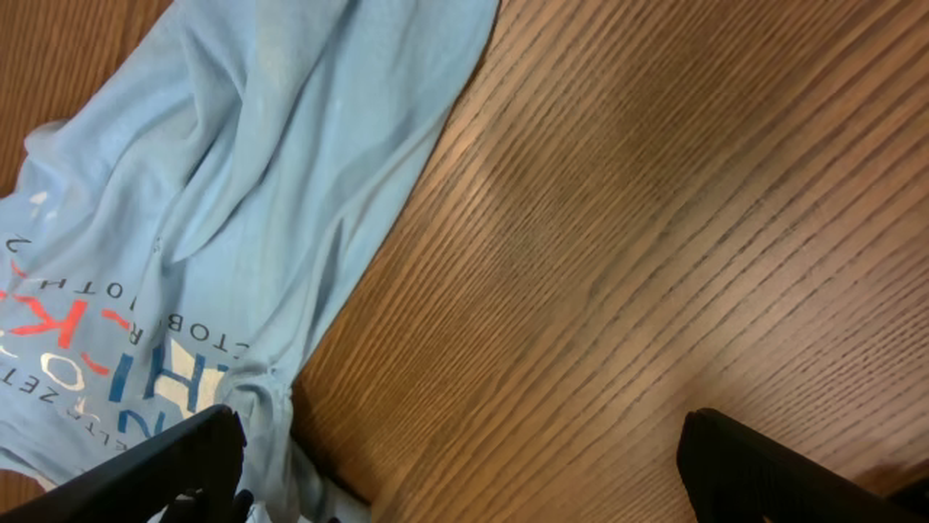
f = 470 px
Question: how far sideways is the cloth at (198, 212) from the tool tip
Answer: 15.7 cm left, more or less.

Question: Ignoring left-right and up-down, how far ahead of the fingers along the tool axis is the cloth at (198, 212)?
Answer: That'd be 19.1 cm.

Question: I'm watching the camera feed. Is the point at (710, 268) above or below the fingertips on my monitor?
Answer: In the picture, the point at (710, 268) is above the fingertips.

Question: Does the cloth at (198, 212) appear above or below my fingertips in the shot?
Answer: The cloth at (198, 212) appears above the fingertips in the shot.

